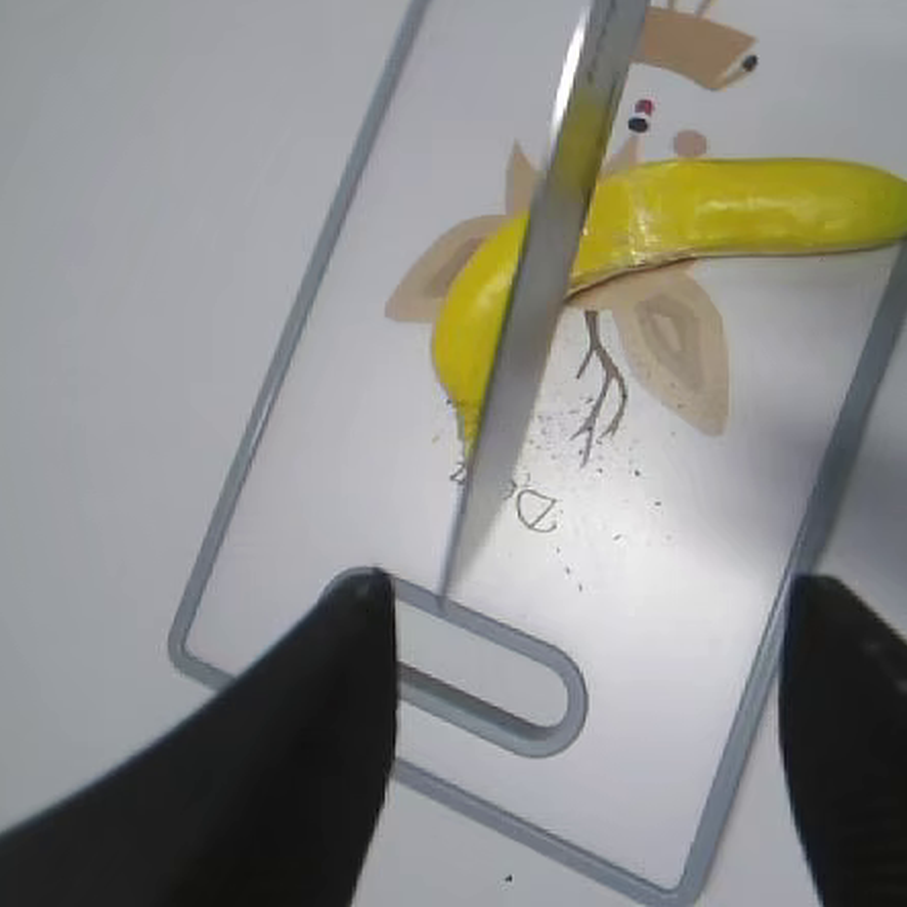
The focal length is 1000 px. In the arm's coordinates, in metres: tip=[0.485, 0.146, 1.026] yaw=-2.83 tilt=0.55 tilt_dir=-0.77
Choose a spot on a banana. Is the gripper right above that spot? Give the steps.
Banana: at (670, 211)
Where the gripper would land: (756, 552)
Error right in the picture ≈ -0.024 m
Error up in the picture ≈ 0.111 m
Picture right, in the arm's axes = (cos(yaw), sin(yaw)) = (cos(-2.83), sin(-2.83)) = (-0.952, -0.307)
Picture up, in the arm's axes = (-sin(yaw), cos(yaw)) = (0.307, -0.952)
Move = error right * picture right + error up * picture up = -0.024 * (-0.952, -0.307) + 0.111 * (0.307, -0.952) = (0.057, -0.098) m
Target = tip + move = (0.485, 0.146) + (0.057, -0.098) = (0.542, 0.048) m
Length of the move = sqrt(0.057^2 + (-0.098)^2) = 0.113 m
Lined up (within 0.02 m)? 0.113 >= 0.02, so no
